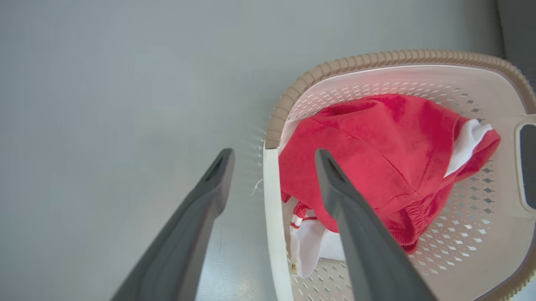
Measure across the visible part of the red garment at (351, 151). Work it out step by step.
Physical span ≈ 16.7 cm
Opposite edges: (297, 127), (448, 196)
Apparent span = √((448 - 297)² + (196 - 127)²) = 166 px
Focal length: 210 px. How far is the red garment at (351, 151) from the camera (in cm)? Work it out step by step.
Distance = focal length × physical span / apparent span = 210 × 16.7 / 166 = 21.1 cm
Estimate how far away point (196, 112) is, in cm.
27.3
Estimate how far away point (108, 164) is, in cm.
24.9
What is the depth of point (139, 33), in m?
0.261
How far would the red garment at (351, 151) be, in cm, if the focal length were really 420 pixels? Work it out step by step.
Distance = focal length × physical span / apparent span = 420 × 16.7 / 166 = 42.3 cm
